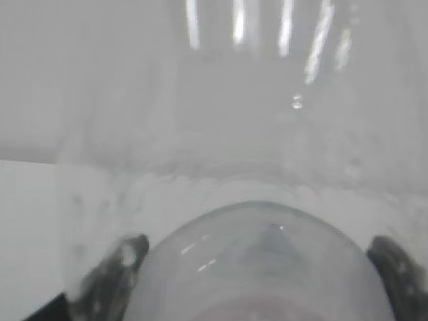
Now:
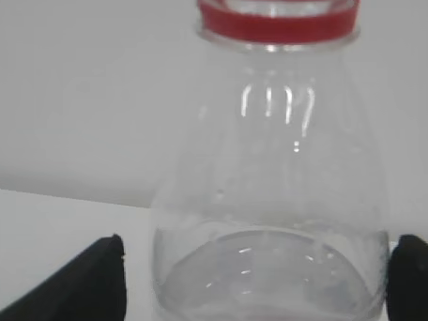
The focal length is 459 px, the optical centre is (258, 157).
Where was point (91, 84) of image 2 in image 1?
[42, 55]
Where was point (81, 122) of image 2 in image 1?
[35, 92]
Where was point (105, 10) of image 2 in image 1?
out of view
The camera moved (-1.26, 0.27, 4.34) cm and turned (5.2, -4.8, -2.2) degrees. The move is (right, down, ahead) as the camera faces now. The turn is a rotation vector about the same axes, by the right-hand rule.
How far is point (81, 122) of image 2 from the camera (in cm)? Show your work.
In image 1: (35, 92)
Lens distortion: small
Corrected for the turn = (35, 92) rotated by (-5.2, 4.8, 2.2) degrees = (84, 128)
Shift in y = 128 − 122 = 6 px, too small to triangulate
Estimated depth ≈ 38.7 cm
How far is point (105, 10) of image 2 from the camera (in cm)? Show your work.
In image 1: out of view, so can't triangulate
Estimated depth ≈ 33.3 cm
